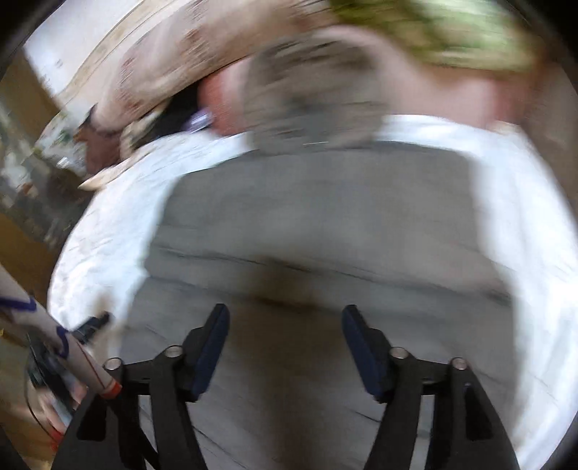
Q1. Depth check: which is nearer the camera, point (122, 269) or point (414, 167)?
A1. point (414, 167)

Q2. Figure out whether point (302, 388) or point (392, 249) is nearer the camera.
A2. point (302, 388)

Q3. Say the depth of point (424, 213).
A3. 20.2 cm

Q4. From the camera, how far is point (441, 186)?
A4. 20.7 cm

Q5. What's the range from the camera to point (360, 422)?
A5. 12.9 cm

